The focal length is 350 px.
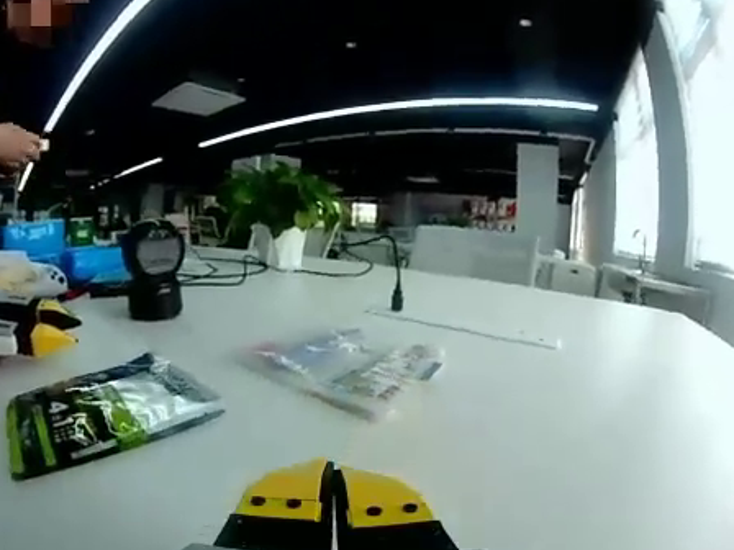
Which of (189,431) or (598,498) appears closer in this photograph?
(598,498)

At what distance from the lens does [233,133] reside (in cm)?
473.5

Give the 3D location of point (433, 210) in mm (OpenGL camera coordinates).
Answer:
(1081, 1055, -5524)

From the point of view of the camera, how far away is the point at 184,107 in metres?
3.664

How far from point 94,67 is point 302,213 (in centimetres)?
354.0

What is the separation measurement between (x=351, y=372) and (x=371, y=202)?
5.539 meters

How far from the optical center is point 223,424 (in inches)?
7.74

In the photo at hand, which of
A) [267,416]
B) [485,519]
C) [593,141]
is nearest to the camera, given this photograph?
[485,519]

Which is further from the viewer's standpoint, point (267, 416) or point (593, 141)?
point (593, 141)

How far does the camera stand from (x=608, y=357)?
0.361 m

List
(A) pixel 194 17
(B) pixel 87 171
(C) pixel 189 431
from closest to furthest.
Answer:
1. (C) pixel 189 431
2. (A) pixel 194 17
3. (B) pixel 87 171

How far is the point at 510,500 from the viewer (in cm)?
14.2

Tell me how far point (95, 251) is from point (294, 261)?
56.3cm

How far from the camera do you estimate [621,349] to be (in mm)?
393

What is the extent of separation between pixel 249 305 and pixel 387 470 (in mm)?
414

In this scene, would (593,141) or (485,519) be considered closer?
(485,519)

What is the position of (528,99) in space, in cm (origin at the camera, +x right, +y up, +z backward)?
(181.5, 198.4, -322.9)

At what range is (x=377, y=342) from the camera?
38.7 centimetres

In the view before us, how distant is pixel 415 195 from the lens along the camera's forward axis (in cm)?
553.0

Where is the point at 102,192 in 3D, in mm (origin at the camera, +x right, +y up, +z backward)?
(-4654, 1573, -4739)

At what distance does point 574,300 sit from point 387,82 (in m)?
3.533

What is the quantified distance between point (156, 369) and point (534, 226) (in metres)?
5.521

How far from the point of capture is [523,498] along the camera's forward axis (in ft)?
0.466
